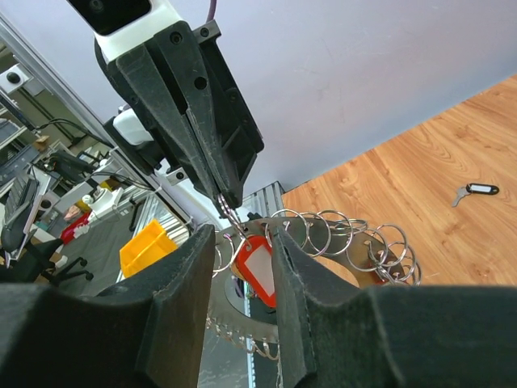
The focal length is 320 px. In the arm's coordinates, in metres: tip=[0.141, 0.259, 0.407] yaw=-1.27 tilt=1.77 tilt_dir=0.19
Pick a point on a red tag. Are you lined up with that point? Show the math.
Red tag: pixel (254, 259)
Spot straight below the gripper: (261, 258)
Error right in the picture: about -0.005 m
Error up in the picture: about 0.001 m
Picture right, in the arm's axes = (cos(yaw), sin(yaw)) = (cos(-1.27), sin(-1.27)) = (0.296, -0.955)
Picture up, in the arm's axes = (-sin(yaw), cos(yaw)) = (0.955, 0.296)
Move = error right * picture right + error up * picture up = -0.005 * (0.296, -0.955) + 0.001 * (0.955, 0.296) = (-0.001, 0.005) m
New position = tip + move = (0.141, 0.259) + (-0.001, 0.005) = (0.140, 0.264) m
Distance to move = sqrt((-0.001)^2 + 0.005^2) = 0.005 m
Lined up (within 0.02 m)? 0.005 < 0.02, so yes
